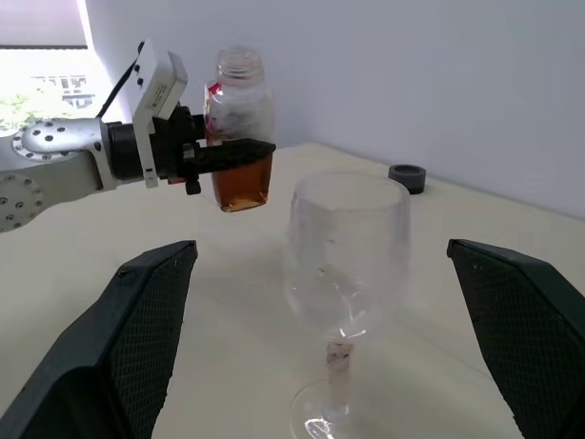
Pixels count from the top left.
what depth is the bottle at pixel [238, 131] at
Estimated at 11.9 inches.
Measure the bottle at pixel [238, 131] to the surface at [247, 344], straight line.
Close to 7.0 inches.
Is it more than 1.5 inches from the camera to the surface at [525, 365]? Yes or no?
Yes
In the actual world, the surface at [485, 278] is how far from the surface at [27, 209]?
I'd say 11.8 inches.
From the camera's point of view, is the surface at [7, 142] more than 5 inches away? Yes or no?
Yes
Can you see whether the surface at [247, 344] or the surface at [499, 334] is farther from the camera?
The surface at [247, 344] sits farther back.
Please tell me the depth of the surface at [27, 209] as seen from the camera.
The camera is 10.5 inches from the surface at [27, 209].
